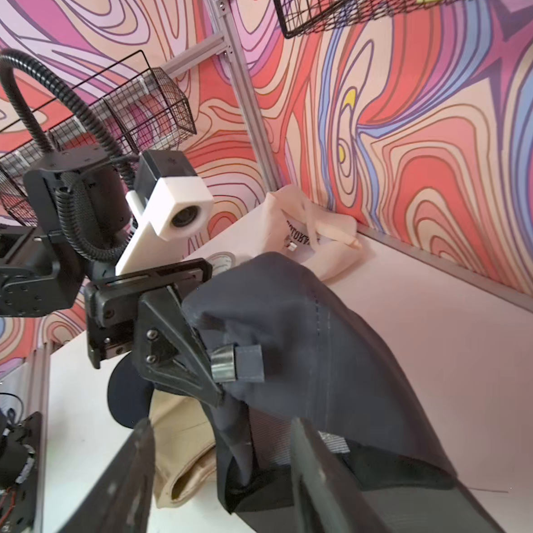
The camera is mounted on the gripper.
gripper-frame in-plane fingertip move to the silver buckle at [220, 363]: 4 mm to the left; 25 mm down.
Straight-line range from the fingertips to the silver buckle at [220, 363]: 60 mm.
